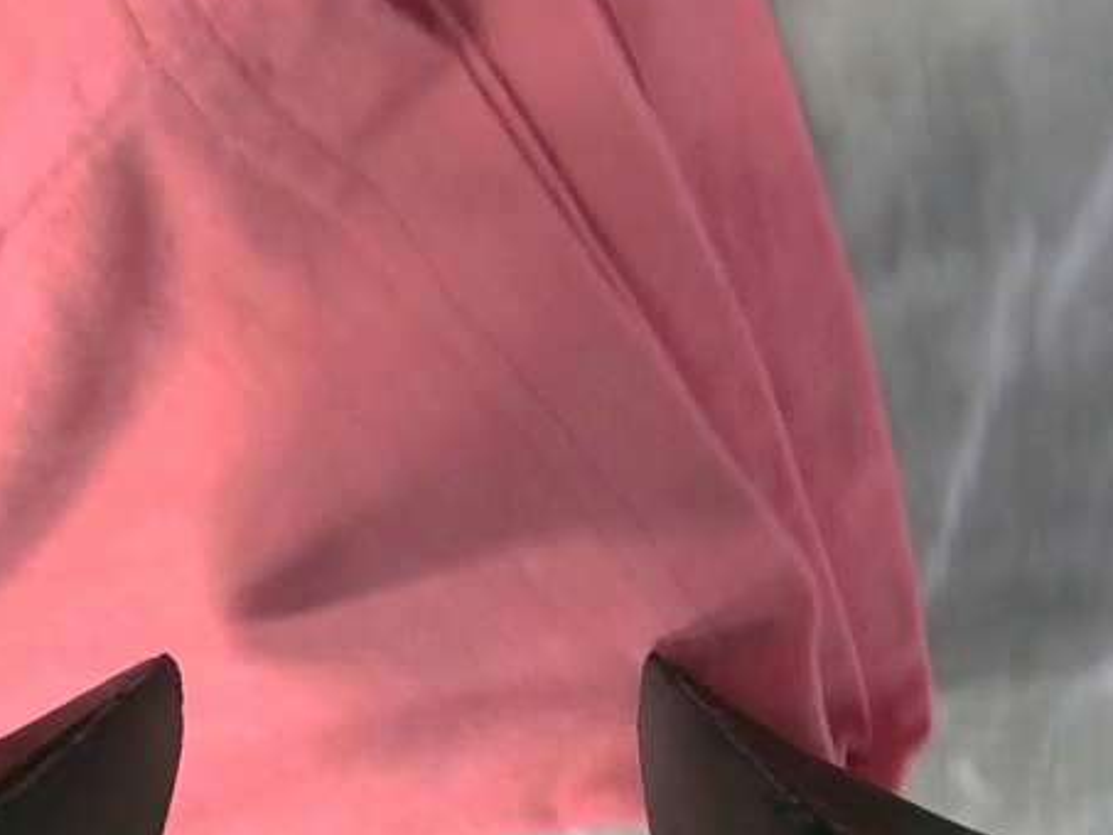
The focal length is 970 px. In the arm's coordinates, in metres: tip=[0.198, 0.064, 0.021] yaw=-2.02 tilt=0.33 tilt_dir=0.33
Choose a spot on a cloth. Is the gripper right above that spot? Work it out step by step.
Cloth: at (374, 347)
Where the gripper would land: (421, 641)
Error right in the picture ≈ -0.007 m
Error up in the picture ≈ 0.049 m
Picture right, in the arm's axes = (cos(yaw), sin(yaw)) = (cos(-2.02), sin(-2.02)) = (-0.434, -0.901)
Picture up, in the arm's axes = (-sin(yaw), cos(yaw)) = (0.901, -0.434)
Move = error right × picture right + error up × picture up = -0.007 × (-0.434, -0.901) + 0.049 × (0.901, -0.434) = (0.047, -0.015) m
Goal = tip + move = (0.198, 0.064) + (0.047, -0.015) = (0.245, 0.049) m
Length of the move = √(0.047² + (-0.015)²) = 0.049 m
Lined up (within 0.02 m)? 0.049 ≥ 0.02, so no
